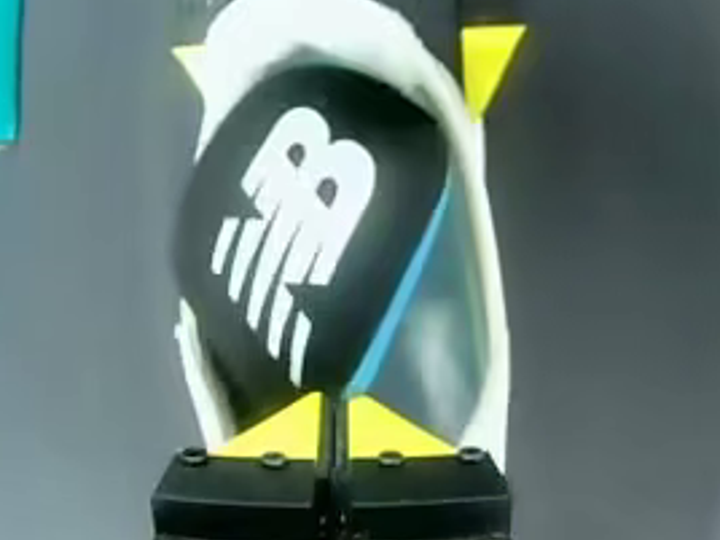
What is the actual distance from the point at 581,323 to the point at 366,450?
14.7 centimetres

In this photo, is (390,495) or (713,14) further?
(713,14)

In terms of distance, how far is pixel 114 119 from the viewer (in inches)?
9.30

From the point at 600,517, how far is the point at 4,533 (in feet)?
1.119

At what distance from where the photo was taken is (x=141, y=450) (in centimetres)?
25.5

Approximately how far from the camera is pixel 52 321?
0.255m

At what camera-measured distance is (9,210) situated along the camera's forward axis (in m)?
0.252

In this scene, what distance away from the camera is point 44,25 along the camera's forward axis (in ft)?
0.778

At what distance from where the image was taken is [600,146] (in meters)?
0.207

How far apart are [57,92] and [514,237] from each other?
0.222 metres

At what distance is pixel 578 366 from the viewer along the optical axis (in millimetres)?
218

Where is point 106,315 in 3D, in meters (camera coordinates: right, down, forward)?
(-0.118, 0.025, 0.249)

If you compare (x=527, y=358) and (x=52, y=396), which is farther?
(x=52, y=396)

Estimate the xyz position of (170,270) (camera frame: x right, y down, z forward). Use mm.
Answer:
(-83, 1, 240)

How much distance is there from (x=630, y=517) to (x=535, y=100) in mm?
190

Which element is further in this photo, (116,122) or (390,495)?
(116,122)

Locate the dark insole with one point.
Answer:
(294, 218)

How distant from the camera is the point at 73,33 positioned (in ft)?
0.770
